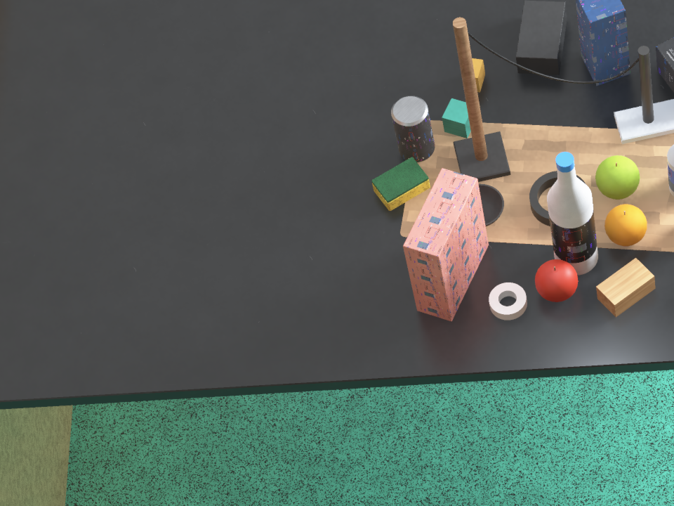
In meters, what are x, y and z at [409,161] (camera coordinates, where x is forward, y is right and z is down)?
(4.689, 0.130, -0.163)

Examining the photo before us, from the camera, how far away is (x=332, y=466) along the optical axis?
5.492 meters

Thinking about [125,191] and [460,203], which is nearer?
[460,203]

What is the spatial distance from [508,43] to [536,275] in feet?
1.776

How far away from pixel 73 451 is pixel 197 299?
1.071m

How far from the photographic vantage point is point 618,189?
4.574m

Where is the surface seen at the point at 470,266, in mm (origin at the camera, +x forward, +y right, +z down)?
(4543, 231, 24)

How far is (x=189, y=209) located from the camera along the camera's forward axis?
4.743 metres

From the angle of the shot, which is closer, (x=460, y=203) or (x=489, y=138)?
(x=460, y=203)

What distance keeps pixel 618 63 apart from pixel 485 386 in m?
1.045

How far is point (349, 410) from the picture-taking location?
18.237 ft

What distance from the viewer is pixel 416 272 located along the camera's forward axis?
14.569 feet

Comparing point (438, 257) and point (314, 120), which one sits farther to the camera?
point (314, 120)

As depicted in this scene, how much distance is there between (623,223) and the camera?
451.9 cm

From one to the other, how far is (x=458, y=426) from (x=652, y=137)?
104.5 centimetres

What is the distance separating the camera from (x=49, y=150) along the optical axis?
4.858 metres

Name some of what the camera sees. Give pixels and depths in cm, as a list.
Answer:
- cube (456, 119): 471.1 cm
- box (603, 38): 465.3 cm

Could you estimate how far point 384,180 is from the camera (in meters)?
4.674
